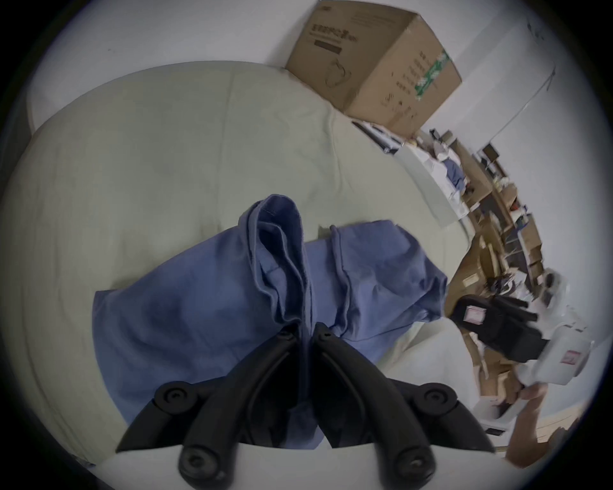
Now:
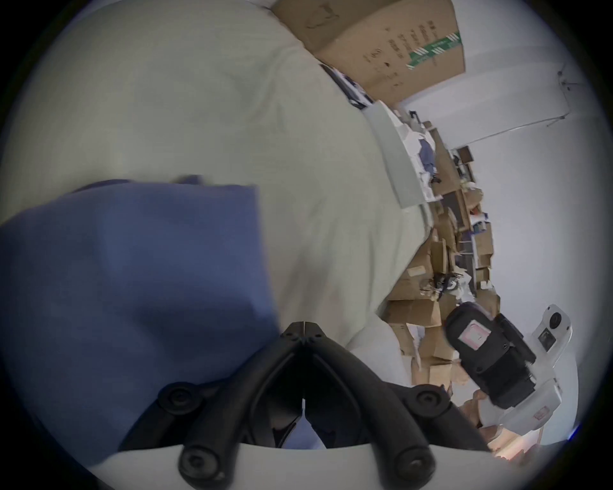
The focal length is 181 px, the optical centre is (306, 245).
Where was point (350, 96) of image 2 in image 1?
[383, 145]
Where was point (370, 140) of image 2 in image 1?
[407, 180]
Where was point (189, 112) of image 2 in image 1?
[307, 195]
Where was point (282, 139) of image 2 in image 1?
[359, 203]
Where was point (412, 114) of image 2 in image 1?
[432, 133]
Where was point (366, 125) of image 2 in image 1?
[401, 167]
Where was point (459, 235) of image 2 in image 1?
[505, 236]
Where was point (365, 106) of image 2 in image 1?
[396, 150]
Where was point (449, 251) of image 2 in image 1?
[497, 254]
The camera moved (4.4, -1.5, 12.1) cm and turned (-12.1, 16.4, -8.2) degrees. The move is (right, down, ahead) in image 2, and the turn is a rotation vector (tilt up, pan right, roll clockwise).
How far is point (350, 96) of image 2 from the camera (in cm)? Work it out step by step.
Match in image 1: (383, 145)
Lens distortion: too large to triangulate
Depth ≈ 33.7 cm
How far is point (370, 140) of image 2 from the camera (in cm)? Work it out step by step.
Match in image 1: (407, 180)
Lens distortion: too large to triangulate
Depth ≈ 34.2 cm
